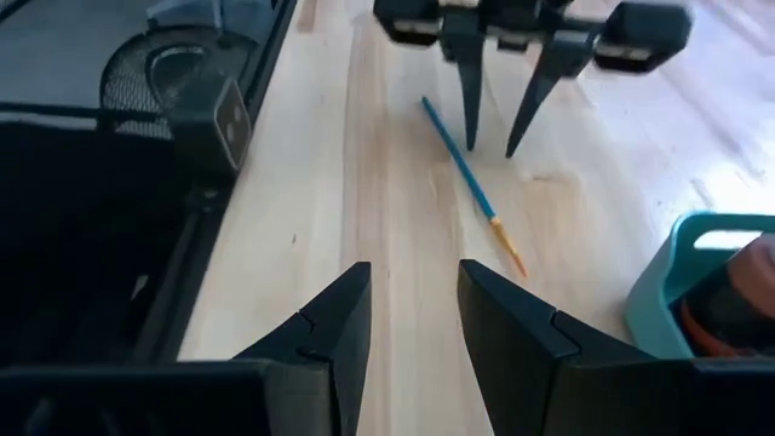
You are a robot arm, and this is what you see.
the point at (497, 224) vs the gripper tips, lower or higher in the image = higher
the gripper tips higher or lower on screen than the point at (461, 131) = lower
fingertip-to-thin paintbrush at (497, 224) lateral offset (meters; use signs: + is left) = -0.057
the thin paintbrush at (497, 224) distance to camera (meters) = 0.242
